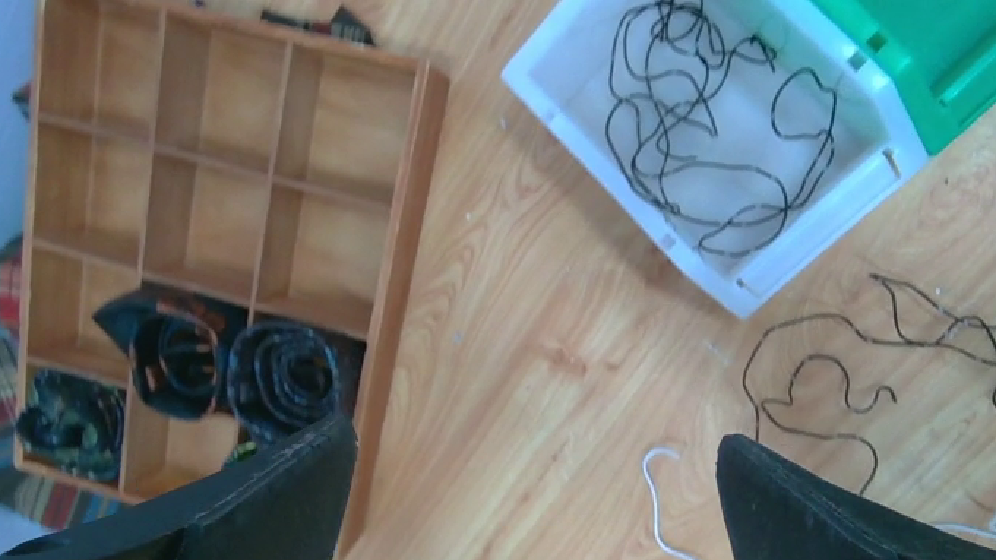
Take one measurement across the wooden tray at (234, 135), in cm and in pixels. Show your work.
Real size ≈ 26.6 cm
Edge pixels: (27, 233), (404, 305)
Size in the image = sqrt((404 - 27)^2 + (305 - 233)^2) = 384 px
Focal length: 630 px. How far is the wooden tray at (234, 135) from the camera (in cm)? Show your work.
Depth = focal length * real size / size in the image = 630 * 26.6 / 384 = 43.6 cm
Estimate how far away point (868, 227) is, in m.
0.35
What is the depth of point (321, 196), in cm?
44.0
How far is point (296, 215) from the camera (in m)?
0.44
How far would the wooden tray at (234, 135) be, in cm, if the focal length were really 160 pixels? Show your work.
Depth = focal length * real size / size in the image = 160 * 26.6 / 384 = 11.1 cm
